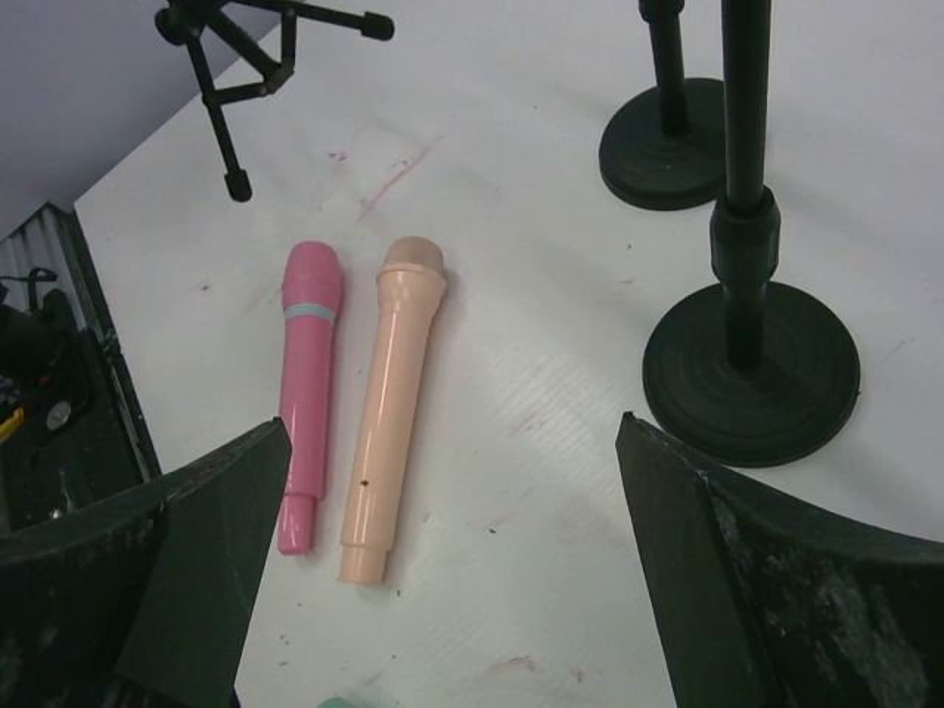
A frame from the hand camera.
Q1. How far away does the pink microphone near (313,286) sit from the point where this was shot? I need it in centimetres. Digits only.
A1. 43.4

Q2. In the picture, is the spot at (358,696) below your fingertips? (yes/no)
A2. yes

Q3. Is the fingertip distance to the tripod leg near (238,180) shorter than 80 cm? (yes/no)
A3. yes

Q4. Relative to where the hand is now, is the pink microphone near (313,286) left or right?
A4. left

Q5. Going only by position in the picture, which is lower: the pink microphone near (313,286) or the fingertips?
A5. the fingertips

